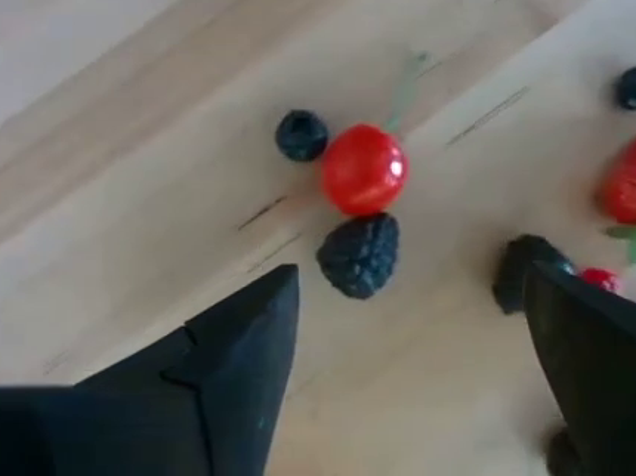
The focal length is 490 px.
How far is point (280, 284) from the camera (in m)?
0.094
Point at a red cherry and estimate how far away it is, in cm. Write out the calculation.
Pixel: (361, 167)
Edges: (331, 202), (395, 139)
Apparent size = sqrt((395 - 331)**2 + (202 - 139)**2) = 90 px
Physical size ~ 2.6 cm
Distance from the camera = focal length * physical size / apparent size = 490 * 2.6 / 90 = 14.2 cm
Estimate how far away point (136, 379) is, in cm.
6.0
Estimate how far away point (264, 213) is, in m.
0.148
